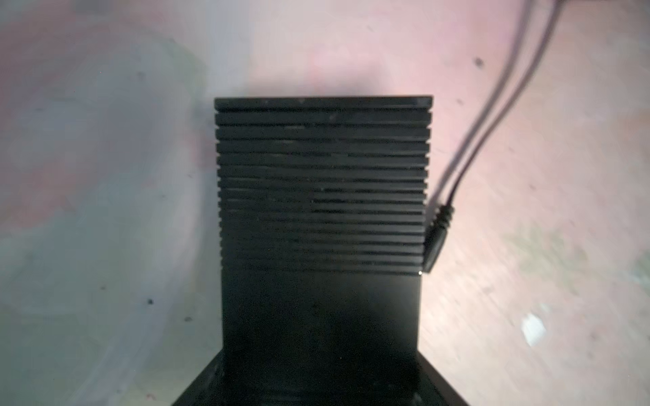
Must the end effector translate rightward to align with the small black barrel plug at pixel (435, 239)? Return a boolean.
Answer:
true
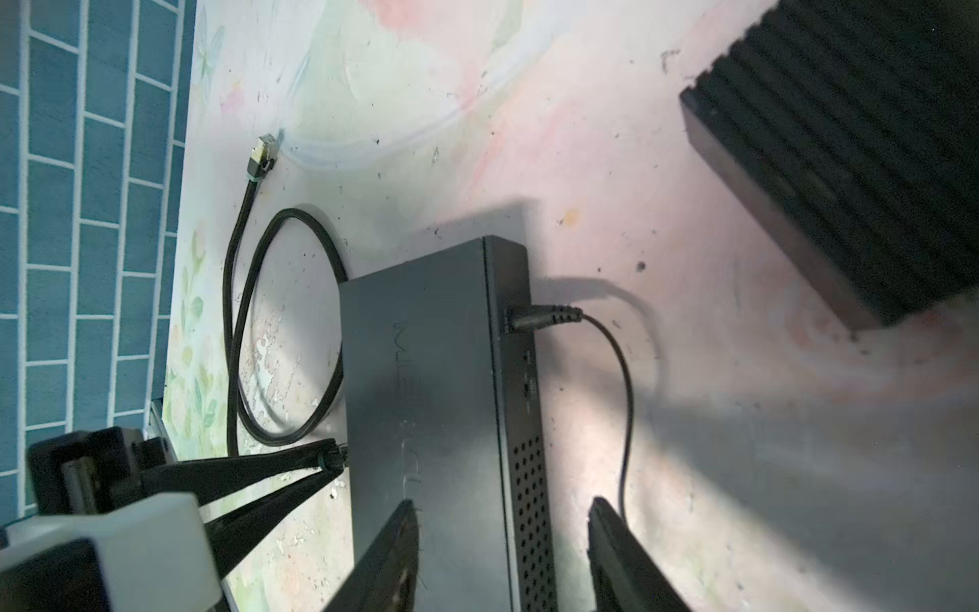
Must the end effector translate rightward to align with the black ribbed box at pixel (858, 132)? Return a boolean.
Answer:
true
